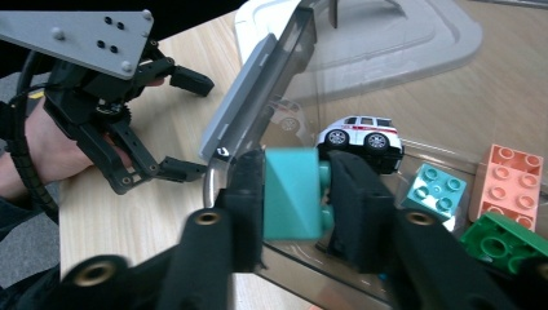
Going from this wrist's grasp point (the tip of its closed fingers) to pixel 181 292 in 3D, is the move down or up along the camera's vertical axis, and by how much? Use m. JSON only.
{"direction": "down", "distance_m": 0.017}

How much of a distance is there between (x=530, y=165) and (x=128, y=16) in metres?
0.293

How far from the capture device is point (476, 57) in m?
0.275

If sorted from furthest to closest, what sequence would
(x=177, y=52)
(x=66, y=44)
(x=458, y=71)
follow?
(x=177, y=52) > (x=458, y=71) > (x=66, y=44)

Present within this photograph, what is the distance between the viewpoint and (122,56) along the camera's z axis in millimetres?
183

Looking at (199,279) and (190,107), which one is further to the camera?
(190,107)

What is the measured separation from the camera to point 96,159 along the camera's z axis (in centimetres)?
20.2

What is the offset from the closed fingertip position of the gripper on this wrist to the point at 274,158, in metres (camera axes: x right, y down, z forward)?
(-0.008, -0.005, -0.015)

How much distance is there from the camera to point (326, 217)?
9.2cm

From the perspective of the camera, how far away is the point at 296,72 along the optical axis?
6.43 inches

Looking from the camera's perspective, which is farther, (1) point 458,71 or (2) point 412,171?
(1) point 458,71

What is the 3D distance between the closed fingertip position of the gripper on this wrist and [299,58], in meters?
0.077

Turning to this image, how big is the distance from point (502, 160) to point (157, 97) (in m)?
0.323

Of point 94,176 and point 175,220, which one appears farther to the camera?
point 94,176

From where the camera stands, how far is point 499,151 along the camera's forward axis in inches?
8.00

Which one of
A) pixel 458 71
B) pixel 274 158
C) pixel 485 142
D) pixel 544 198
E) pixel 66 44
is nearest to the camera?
pixel 274 158

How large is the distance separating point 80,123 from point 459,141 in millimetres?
298

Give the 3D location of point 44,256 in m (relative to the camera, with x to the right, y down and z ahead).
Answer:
(-0.766, 0.340, 0.933)

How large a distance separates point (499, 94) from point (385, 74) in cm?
10.1

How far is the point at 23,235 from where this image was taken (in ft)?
3.204

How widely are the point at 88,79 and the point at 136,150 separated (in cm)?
5.9

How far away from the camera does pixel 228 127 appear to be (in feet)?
0.469

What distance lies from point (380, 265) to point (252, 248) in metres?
0.035

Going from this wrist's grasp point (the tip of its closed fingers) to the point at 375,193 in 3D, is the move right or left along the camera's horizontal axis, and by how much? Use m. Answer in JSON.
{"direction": "right", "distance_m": 0.018}

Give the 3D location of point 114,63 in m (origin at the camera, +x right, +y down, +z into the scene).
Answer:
(-0.102, -0.059, 0.180)

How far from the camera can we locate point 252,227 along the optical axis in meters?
0.074

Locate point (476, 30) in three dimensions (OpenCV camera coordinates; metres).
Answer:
(0.206, -0.127, 0.283)
